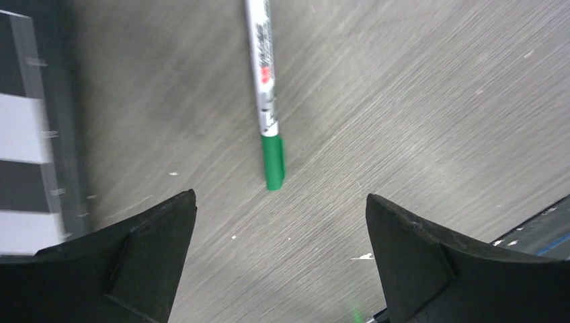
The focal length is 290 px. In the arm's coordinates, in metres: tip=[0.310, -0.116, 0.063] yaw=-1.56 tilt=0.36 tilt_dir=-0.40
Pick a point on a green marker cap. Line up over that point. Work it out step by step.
Green marker cap: at (271, 142)
Where the gripper would land: (270, 154)
Gap right in the picture: about 0.001 m
Gap up in the picture: about 0.008 m
Picture right, in the arm's axes = (cos(yaw), sin(yaw)) = (cos(-1.56), sin(-1.56)) = (0.011, -1.000)
Picture up, in the arm's axes = (-sin(yaw), cos(yaw)) = (1.000, 0.011)
Move = gap right * picture right + gap up * picture up = 0.001 * (0.011, -1.000) + 0.008 * (1.000, 0.011) = (0.008, -0.001) m
Goal = tip + move = (0.310, -0.116) + (0.008, -0.001) = (0.318, -0.117) m
Distance to move = sqrt(0.008^2 + (-0.001)^2) = 0.008 m
Lined up already (within 0.02 m)? 0.008 < 0.02, so yes
